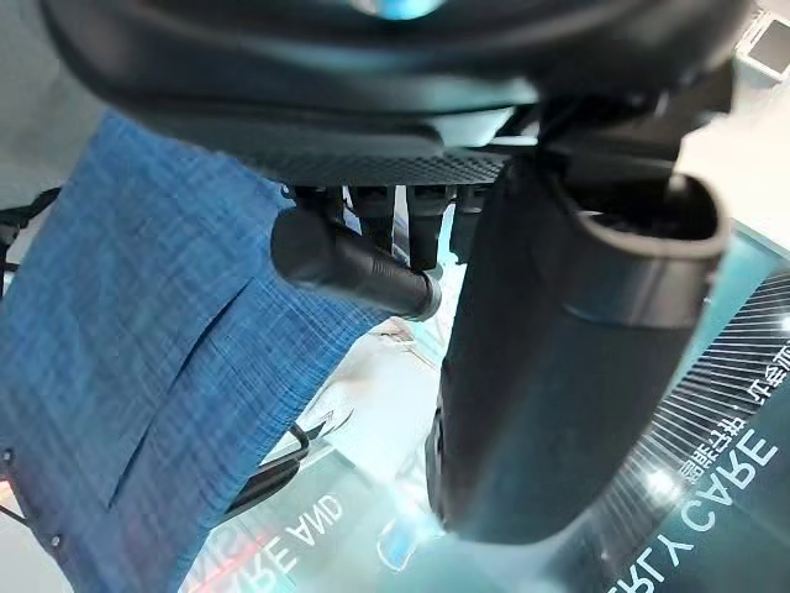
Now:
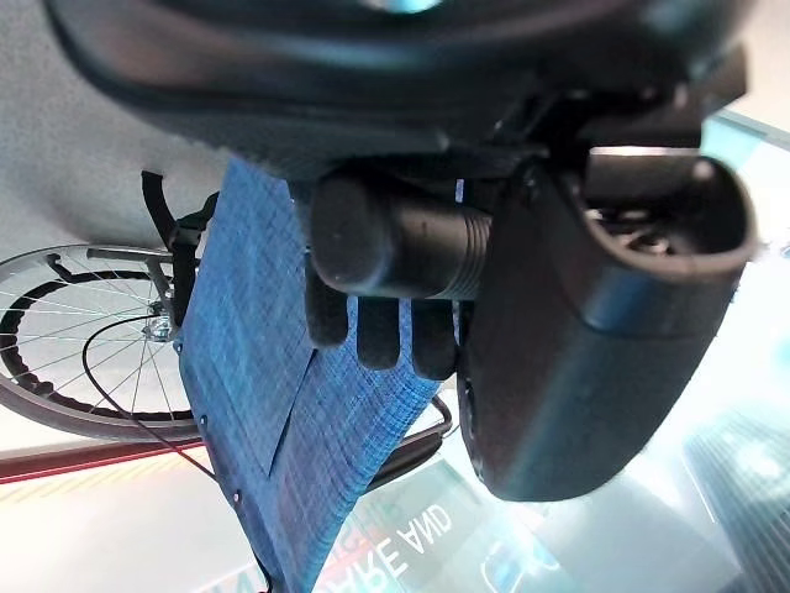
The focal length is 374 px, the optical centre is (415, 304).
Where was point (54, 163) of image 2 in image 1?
out of view
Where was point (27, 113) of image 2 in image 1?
out of view
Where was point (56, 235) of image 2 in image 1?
out of view
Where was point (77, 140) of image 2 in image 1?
out of view
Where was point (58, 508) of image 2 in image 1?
out of view
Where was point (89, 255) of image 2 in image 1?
out of view
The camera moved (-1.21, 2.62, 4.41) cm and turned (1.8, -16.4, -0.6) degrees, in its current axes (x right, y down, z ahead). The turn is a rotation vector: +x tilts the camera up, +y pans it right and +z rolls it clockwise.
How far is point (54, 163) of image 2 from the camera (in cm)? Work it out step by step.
Same point in image 1: out of view, so can't triangulate
Depth ~ 56.2 cm
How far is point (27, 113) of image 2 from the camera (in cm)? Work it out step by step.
Same point in image 1: out of view, so can't triangulate
Depth ~ 50.9 cm
